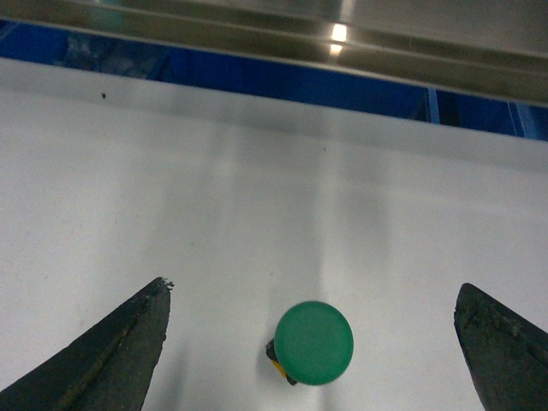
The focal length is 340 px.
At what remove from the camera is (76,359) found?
67 mm

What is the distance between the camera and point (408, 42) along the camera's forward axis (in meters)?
0.216

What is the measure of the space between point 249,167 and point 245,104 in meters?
0.067

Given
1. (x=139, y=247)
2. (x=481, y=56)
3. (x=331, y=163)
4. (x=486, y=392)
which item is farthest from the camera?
(x=331, y=163)

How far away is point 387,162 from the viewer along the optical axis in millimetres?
295

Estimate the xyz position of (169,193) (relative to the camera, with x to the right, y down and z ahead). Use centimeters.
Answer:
(-8.7, -1.4, 27.1)

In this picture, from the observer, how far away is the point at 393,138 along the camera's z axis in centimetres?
30.7

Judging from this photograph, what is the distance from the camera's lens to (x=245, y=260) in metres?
0.252

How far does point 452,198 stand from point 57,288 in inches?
12.16

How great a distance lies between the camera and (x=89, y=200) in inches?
10.41

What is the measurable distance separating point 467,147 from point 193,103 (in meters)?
0.250

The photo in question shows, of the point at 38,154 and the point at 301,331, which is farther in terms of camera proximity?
the point at 38,154

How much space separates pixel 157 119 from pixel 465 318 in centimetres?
28.1

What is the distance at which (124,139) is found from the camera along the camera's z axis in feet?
0.948

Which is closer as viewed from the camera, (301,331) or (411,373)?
(301,331)

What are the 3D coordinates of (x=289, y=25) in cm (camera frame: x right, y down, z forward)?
(0.7, -11.9, 21.9)

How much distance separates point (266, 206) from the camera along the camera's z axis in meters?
0.271
